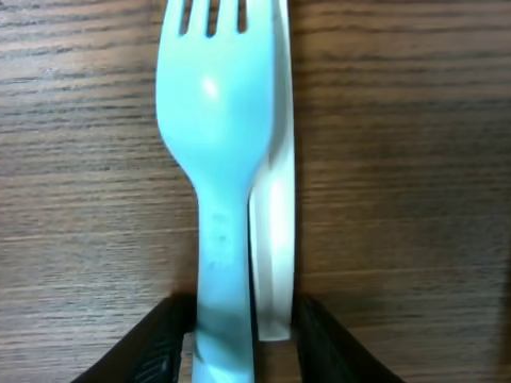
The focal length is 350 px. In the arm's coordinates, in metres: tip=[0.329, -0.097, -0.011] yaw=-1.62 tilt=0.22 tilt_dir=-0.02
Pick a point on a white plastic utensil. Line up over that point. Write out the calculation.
White plastic utensil: pixel (272, 200)
Spot straight below the gripper: (239, 314)
Gap right in the picture ≈ 0.007 m
Gap up in the picture ≈ 0.032 m
Picture right, in the arm's axes = (cos(yaw), sin(yaw)) = (cos(-1.62), sin(-1.62)) = (-0.049, -0.999)
Picture up, in the arm's axes = (-sin(yaw), cos(yaw)) = (0.999, -0.049)
Move = gap right * picture right + gap up * picture up = 0.007 * (-0.049, -0.999) + 0.032 * (0.999, -0.049) = (0.032, -0.009) m
Target = tip + move = (0.329, -0.097) + (0.032, -0.009) = (0.361, -0.106) m
Length of the move = sqrt(0.032^2 + (-0.009)^2) = 0.033 m
Lined up to begin with (within 0.02 m)? 0.033 >= 0.02, so no
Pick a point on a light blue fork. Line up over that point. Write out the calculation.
Light blue fork: pixel (215, 69)
Spot straight below the gripper: (239, 314)
Gap right in the picture ≈ -0.006 m
Gap up in the picture ≈ 0.063 m
Picture right, in the arm's axes = (cos(yaw), sin(yaw)) = (cos(-1.62), sin(-1.62)) = (-0.049, -0.999)
Picture up, in the arm's axes = (-sin(yaw), cos(yaw)) = (0.999, -0.049)
Move = gap right * picture right + gap up * picture up = -0.006 * (-0.049, -0.999) + 0.063 * (0.999, -0.049) = (0.063, 0.003) m
Target = tip + move = (0.329, -0.097) + (0.063, 0.003) = (0.392, -0.094) m
Length of the move = sqrt(0.063^2 + 0.003^2) = 0.063 m
Lined up to begin with (within 0.02 m)? 0.063 >= 0.02, so no
